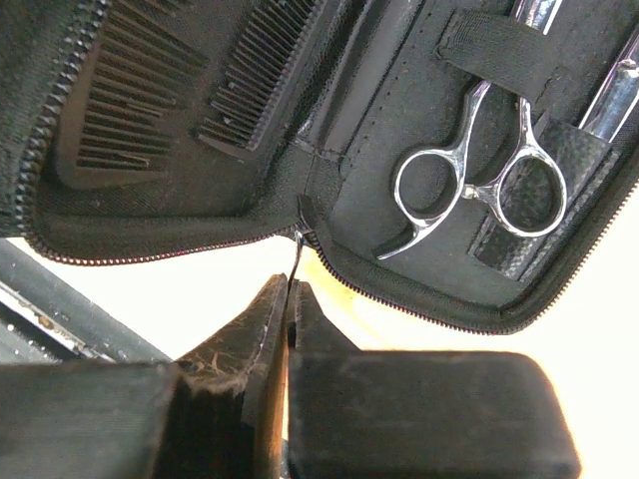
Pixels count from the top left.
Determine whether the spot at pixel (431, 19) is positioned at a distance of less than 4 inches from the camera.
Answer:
nope
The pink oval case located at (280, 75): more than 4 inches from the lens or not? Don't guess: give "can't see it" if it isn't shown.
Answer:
can't see it
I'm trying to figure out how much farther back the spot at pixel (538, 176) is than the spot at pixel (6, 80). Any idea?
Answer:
3.0 inches
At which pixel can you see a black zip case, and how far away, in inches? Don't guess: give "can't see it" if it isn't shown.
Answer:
(378, 120), 5.4 inches
